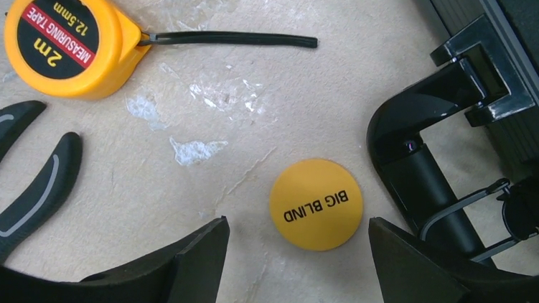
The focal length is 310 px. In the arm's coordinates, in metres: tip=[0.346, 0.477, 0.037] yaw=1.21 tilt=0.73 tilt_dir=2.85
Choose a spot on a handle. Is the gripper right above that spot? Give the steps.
Handle: at (43, 197)
Where the gripper would land: (300, 213)
Error right in the picture ≈ -0.134 m
Error up in the picture ≈ 0.009 m
Picture right, in the arm's axes = (cos(yaw), sin(yaw)) = (cos(1.21), sin(1.21)) = (0.353, 0.936)
Picture up, in the arm's axes = (-sin(yaw), cos(yaw)) = (-0.936, 0.353)
Move = error right × picture right + error up × picture up = -0.134 × (0.353, 0.936) + 0.009 × (-0.936, 0.353) = (-0.056, -0.122) m
New position = tip + move = (0.346, 0.477) + (-0.056, -0.122) = (0.290, 0.355) m
Length of the move = √((-0.056)² + (-0.122)²) = 0.134 m
Lined up (within 0.02 m)? 0.134 ≥ 0.02, so no
